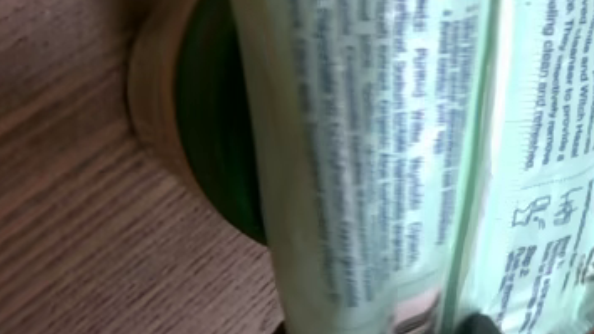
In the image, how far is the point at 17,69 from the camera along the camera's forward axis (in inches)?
5.71

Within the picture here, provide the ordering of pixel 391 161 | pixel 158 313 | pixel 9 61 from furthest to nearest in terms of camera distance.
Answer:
1. pixel 158 313
2. pixel 9 61
3. pixel 391 161

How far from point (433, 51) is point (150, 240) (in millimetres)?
124

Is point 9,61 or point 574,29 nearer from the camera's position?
point 574,29

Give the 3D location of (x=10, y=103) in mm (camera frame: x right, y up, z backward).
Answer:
(-70, 16, -145)

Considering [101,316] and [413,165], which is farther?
[101,316]

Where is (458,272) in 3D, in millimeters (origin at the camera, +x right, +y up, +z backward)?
(22, -14, -72)

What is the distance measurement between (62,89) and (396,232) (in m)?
0.115

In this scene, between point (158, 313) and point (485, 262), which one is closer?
point (485, 262)

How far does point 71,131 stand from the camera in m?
0.152

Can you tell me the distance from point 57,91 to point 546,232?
0.407 feet

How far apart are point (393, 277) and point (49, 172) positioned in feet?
0.377

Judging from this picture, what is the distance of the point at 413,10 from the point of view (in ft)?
0.184

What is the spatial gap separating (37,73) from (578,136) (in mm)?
129

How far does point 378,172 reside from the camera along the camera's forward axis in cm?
6.0

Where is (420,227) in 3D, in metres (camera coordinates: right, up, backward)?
(0.015, -0.007, -0.065)

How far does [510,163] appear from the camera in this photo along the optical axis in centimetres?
7.5

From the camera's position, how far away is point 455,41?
60 millimetres

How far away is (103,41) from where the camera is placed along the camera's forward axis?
0.496ft

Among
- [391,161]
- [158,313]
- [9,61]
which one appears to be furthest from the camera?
[158,313]

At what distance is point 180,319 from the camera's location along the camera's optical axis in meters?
0.171

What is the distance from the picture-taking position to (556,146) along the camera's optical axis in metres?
0.078

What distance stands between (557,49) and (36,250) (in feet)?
0.449
